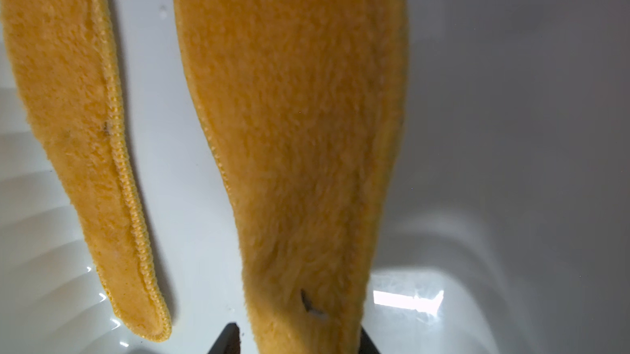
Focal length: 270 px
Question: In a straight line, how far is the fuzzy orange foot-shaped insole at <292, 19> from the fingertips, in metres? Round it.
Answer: About 0.10 metres.

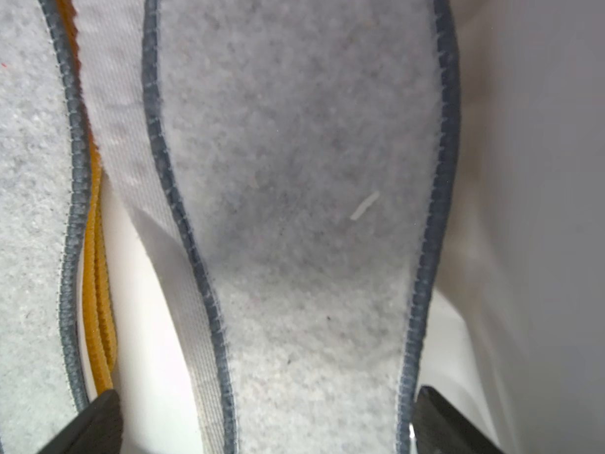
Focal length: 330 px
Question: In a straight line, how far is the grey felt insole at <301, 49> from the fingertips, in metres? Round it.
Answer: About 0.09 metres.

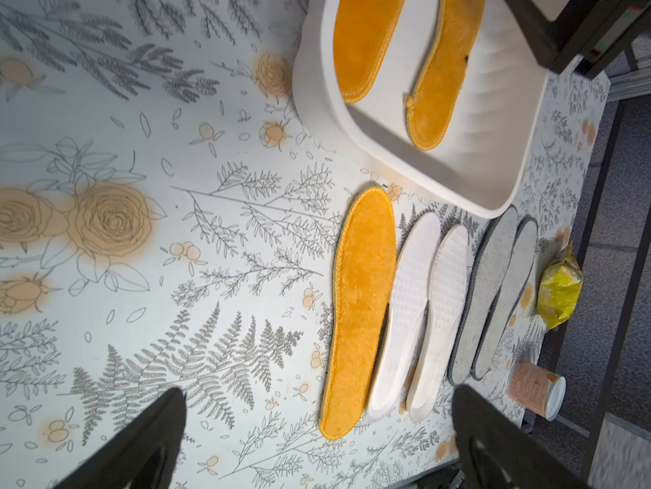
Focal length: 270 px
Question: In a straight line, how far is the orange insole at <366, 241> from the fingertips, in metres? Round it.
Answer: About 0.18 metres.

